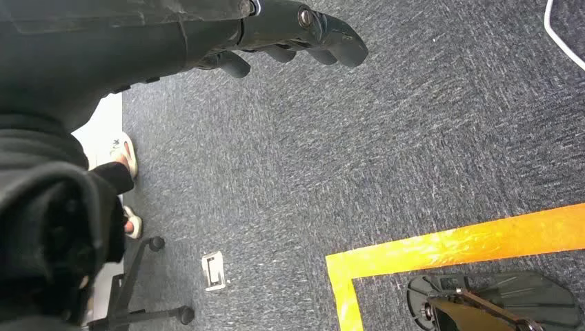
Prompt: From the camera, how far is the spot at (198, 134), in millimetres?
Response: 1275mm or so.

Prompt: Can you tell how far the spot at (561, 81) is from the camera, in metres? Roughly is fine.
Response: Roughly 0.43m from the viewpoint.

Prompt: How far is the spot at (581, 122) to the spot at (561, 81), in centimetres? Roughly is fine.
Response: The distance is about 7cm.

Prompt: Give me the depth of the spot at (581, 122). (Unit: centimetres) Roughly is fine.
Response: That's 41cm.

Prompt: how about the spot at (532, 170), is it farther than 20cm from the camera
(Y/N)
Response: Y

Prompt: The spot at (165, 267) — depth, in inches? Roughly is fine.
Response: Roughly 54in.

